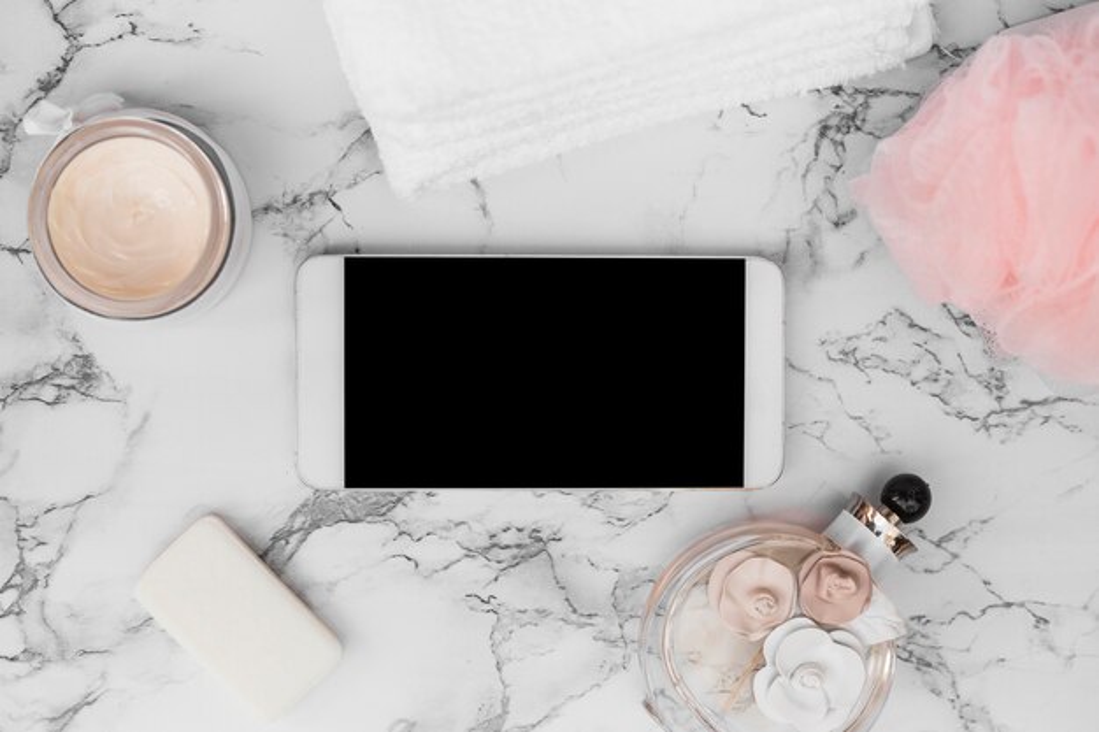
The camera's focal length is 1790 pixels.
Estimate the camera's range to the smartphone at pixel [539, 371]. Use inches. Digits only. 21.5
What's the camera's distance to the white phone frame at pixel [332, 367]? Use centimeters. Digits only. 55.1
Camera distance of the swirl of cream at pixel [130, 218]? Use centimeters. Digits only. 53.4
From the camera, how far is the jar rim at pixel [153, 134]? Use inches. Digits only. 20.6
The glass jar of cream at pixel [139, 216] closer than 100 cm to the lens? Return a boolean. True
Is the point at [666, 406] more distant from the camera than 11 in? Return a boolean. True
